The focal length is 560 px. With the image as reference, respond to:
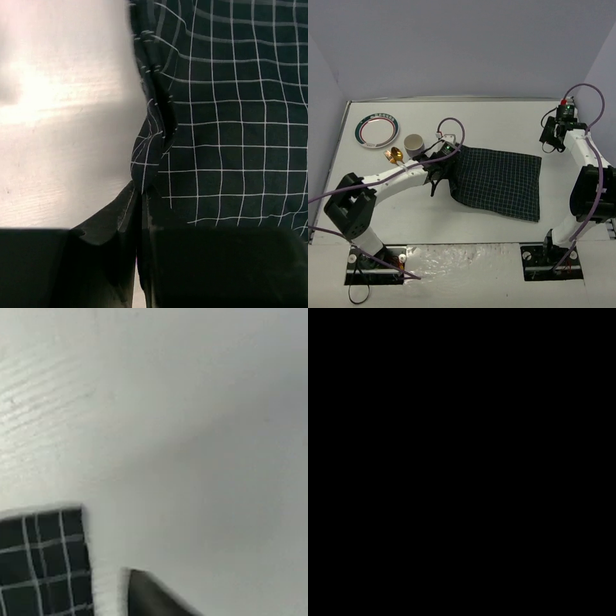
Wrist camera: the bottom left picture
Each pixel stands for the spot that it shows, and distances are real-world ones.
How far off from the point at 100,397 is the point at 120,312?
0.036 meters

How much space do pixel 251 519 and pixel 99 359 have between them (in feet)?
0.318

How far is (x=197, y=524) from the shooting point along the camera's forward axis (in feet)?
0.831

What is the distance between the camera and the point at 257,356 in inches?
9.65

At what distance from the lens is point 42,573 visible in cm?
24.4

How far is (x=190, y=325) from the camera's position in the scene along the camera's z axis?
0.789 ft

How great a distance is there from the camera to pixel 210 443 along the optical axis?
248 millimetres

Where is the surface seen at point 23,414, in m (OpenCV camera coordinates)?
(-0.057, -0.021, 0.239)

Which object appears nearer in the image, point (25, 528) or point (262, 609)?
point (25, 528)

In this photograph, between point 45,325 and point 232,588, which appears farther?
point 232,588

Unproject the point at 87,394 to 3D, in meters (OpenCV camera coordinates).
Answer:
(-0.029, -0.029, 0.240)

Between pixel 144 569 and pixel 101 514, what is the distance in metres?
0.032

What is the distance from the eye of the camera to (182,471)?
24.9 centimetres

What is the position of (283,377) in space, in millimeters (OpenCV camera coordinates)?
(53, -35, 248)

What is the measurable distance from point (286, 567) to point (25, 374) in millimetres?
144

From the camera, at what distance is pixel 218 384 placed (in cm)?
24.5

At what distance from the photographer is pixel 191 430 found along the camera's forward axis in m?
0.247

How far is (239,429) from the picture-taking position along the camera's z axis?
0.249 meters

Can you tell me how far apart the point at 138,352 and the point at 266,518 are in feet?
0.301

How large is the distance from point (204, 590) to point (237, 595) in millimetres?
15
